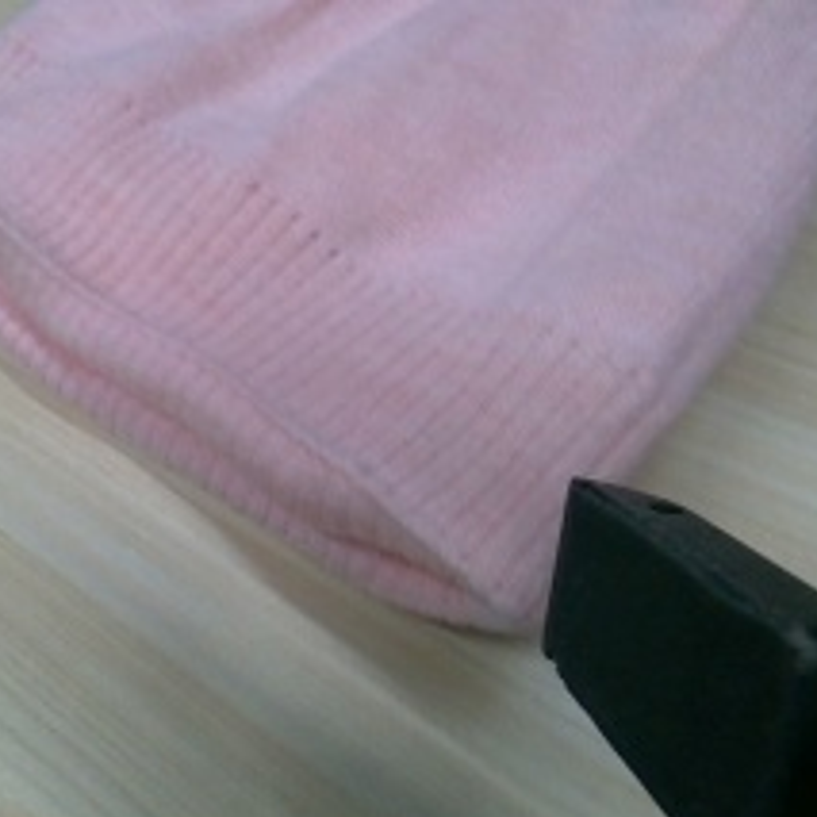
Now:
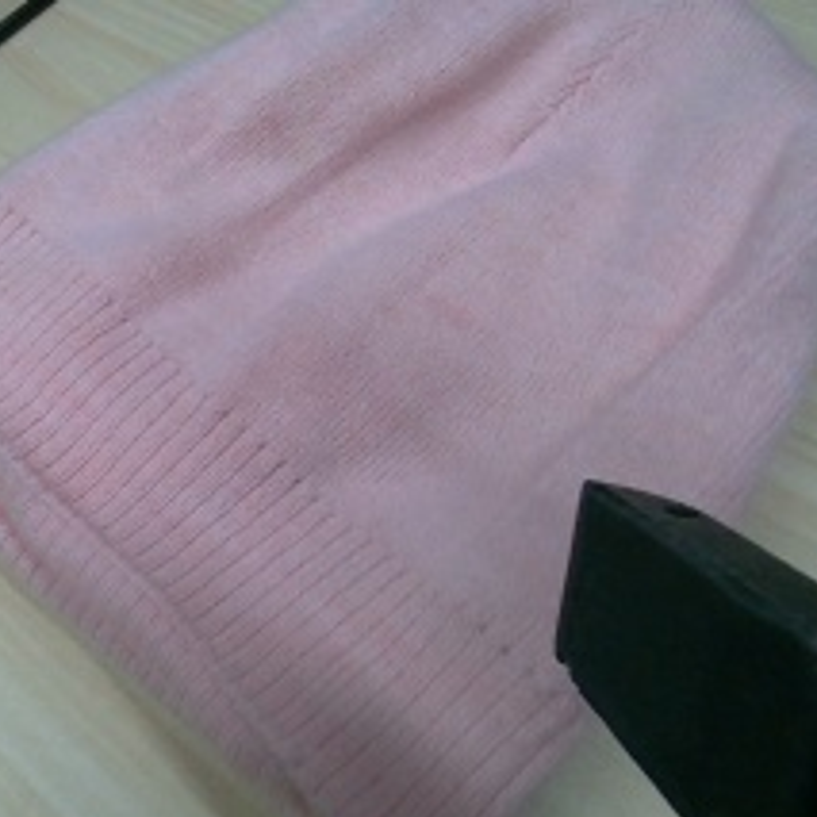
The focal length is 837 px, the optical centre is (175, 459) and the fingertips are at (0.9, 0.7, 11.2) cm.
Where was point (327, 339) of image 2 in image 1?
[354, 108]
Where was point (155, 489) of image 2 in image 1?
[188, 270]
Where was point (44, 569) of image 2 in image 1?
[75, 367]
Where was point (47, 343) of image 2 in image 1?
[67, 148]
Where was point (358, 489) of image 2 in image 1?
[396, 257]
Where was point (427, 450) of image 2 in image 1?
[463, 216]
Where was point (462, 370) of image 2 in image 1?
[493, 131]
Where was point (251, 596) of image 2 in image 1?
[298, 353]
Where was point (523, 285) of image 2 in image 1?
[549, 44]
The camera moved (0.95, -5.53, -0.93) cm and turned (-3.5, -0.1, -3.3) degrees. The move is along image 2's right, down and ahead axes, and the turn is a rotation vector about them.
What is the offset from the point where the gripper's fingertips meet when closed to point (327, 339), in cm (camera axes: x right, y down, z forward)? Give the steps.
Same point in image 1: (354, 108)
Lens distortion: small
Corrected for the turn = (354, 108) rotated by (3.5, 0.1, 3.3) degrees = (383, 57)
Shift in y = 57 - 339 = -282 px
Pixels from centre = 57 - 459 = -402 px
Depth = (focal length · move down - pixels from centre · move ahead) / shift = (837 · (-5.53) - (-402) · (-0.93)) / (-282) = (-4628.61 - 373.86) / (-282) = -5002.47 / (-282) = 17.7 cm
Right of the camera = (x - centre x) · depth / focal length = (327 - 175) · 17.7 / 837 = 3.2 cm
Down from the camera = (y - centre y) · depth / focal length = (339 - 459) · 17.7 / 837 = -2.5 cm
Offset = (right, down, depth) - fingertips = (3.2, -2.5, 17.7) - (0.9, 0.7, 11.2) = (2.3, -3.2, 6.5) cm
Would the fingertips close on that exact spot? no
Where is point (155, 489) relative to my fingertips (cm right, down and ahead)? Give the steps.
Same point in image 1: (188, 270)
Lens distortion: small
Corrected for the turn = (188, 270) rotated by (3.5, 0.1, 3.3) degrees = (202, 217)
Shift in y = 217 - 489 = -272 px
Pixels from centre = 217 - 459 = -242 px
Depth = (focal length · move down - pixels from centre · move ahead) / shift = (837 · (-5.53) - (-242) · (-0.93)) / (-272) = (-4628.61 - 225.06) / (-272) = -4853.67 / (-272) = 17.8 cm
Right of the camera = (x - centre x) · depth / focal length = (155 - 175) · 17.8 / 837 = -0.4 cm
Down from the camera = (y - centre y) · depth / focal length = (489 - 459) · 17.8 / 837 = 0.6 cm
Offset = (right, down, depth) - fingertips = (-0.4, 0.6, 17.8) - (0.9, 0.7, 11.2) = (-1.3, -0.1, 6.6) cm
Would the fingertips close on that exact spot? no
